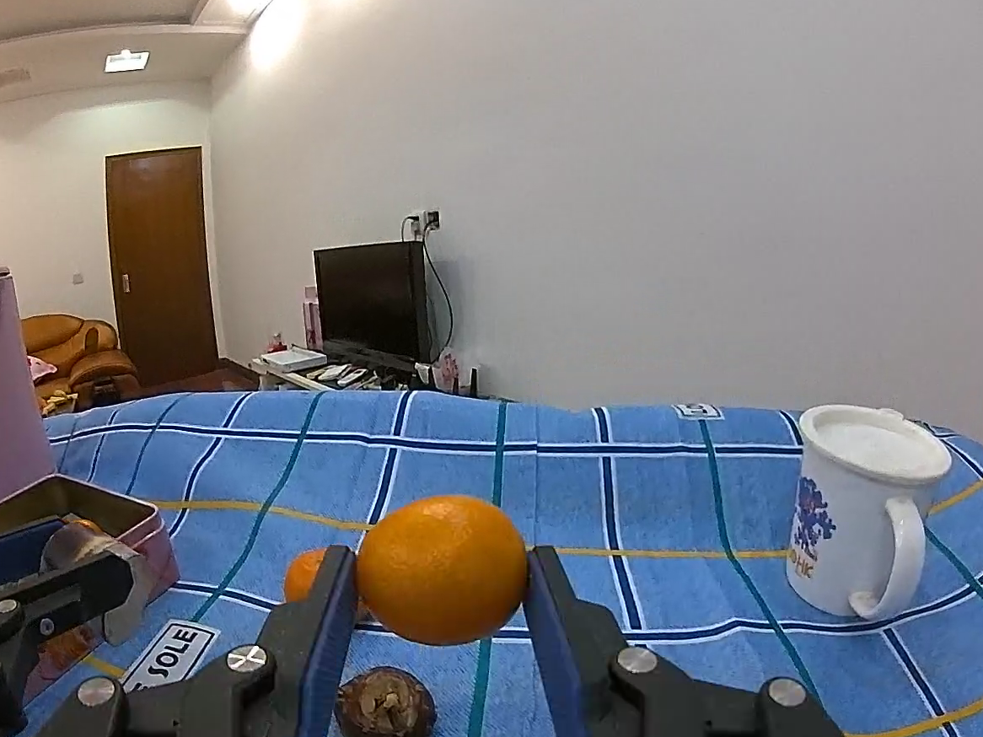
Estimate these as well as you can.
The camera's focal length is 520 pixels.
Q1. I'd like to know which is nearer the camera: the orange located at (442, 567) or the dark brown round fruit located at (386, 707).
A1. orange

Q2. Tell me the width of the orange located at (442, 567) in the real world. Measure in cm.
A2. 3.8

Q3. distance from camera to the white mug located at (873, 468)? Measure in cm.
A3. 18.1

